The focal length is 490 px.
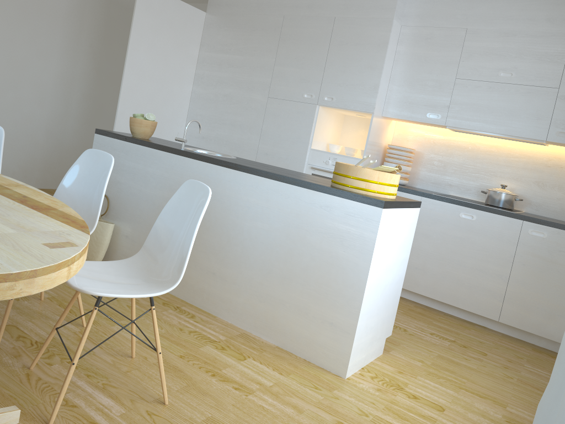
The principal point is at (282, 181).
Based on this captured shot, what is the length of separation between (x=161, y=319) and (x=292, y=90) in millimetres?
2836

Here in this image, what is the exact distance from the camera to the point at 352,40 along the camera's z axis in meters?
4.58

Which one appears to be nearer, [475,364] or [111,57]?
[475,364]

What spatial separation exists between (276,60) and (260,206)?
258 cm

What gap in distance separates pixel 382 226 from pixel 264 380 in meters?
0.95

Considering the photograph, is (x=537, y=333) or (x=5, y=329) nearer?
(x=5, y=329)

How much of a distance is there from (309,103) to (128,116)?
1.88 m

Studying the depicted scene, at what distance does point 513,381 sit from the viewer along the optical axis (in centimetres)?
295

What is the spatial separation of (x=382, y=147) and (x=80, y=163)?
297 cm

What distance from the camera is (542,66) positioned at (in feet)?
12.7

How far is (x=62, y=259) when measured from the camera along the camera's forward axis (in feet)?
4.23

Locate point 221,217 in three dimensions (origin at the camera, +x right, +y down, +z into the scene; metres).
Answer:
(-0.38, 0.23, 3.03)

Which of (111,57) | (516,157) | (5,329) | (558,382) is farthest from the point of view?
(111,57)

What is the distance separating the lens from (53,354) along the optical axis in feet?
7.23

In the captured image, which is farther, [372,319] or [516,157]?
[516,157]

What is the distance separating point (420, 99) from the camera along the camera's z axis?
4409 millimetres

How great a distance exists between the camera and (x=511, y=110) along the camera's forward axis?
13.1 feet

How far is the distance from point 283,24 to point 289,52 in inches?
12.2

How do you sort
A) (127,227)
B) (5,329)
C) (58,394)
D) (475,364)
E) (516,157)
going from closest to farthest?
1. (58,394)
2. (5,329)
3. (475,364)
4. (127,227)
5. (516,157)

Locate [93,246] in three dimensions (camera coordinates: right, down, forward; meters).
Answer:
(-1.35, 0.47, 3.50)

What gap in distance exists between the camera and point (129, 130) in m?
5.08

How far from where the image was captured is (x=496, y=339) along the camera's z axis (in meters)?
3.68

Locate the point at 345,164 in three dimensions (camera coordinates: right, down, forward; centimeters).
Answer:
(34, -9, 269)
